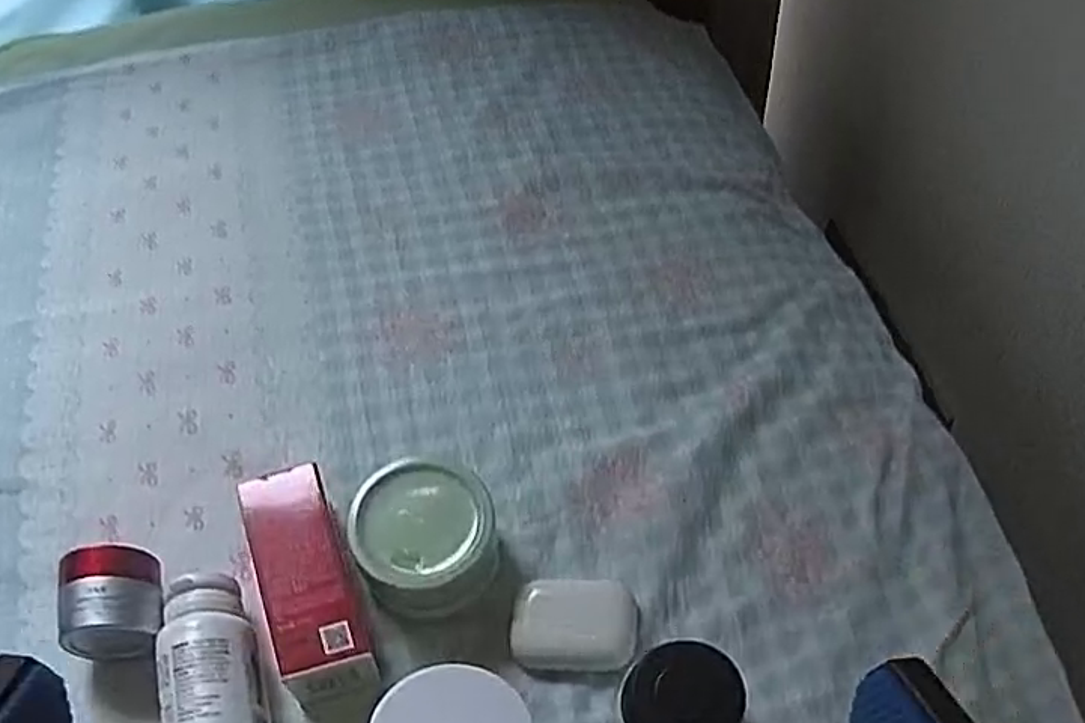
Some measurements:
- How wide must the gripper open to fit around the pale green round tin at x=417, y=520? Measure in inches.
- 2.6in
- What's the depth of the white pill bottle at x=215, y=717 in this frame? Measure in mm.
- 368mm
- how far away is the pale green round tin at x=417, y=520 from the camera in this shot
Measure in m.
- 0.425m
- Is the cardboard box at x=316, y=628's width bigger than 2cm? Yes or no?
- Yes
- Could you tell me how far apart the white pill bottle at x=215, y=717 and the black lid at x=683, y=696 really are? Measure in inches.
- 7.8in
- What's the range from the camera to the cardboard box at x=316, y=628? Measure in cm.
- 39.7cm
